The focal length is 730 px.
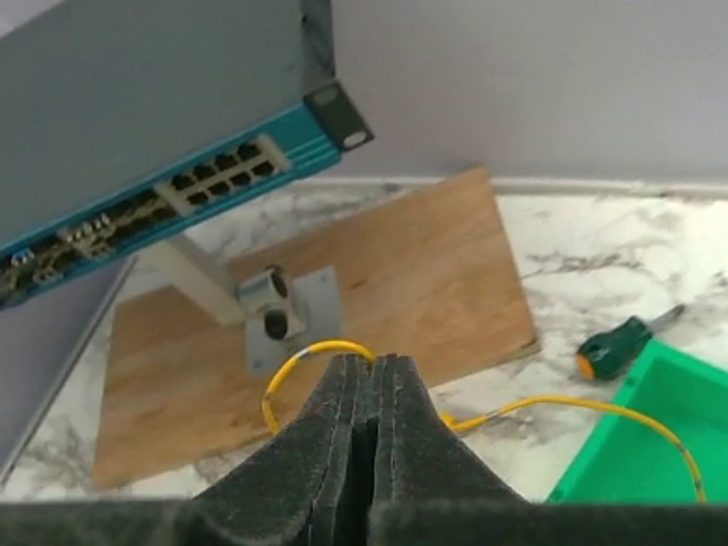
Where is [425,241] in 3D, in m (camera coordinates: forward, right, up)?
(0.706, 0.060, 0.030)

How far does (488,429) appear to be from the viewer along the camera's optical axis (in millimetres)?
579

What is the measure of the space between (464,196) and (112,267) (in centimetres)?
45.8

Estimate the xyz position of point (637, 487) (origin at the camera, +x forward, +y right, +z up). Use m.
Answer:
(0.500, 0.192, -0.150)

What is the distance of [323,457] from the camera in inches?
3.54

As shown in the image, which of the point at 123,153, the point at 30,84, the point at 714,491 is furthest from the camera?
the point at 30,84

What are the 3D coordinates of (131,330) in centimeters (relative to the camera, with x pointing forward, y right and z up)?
(80.1, -25.0, -6.2)

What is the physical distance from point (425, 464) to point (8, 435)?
0.85 meters

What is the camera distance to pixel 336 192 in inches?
32.47

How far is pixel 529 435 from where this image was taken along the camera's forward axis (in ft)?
1.84

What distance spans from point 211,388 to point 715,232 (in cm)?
47.7

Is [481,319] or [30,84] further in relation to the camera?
[481,319]

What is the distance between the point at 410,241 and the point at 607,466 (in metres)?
0.31

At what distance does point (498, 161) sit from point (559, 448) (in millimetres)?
303

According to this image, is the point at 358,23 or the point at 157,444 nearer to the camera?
the point at 358,23

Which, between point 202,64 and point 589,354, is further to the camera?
point 589,354

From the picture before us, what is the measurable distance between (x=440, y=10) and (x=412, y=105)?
0.12m

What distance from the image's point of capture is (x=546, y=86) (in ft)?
2.04

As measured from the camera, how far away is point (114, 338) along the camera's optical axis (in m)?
0.81

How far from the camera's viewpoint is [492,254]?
2.175 ft

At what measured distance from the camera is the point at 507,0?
56.5 centimetres

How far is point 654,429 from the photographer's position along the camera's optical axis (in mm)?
513

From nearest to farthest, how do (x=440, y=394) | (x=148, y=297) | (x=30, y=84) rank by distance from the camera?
(x=30, y=84) → (x=440, y=394) → (x=148, y=297)
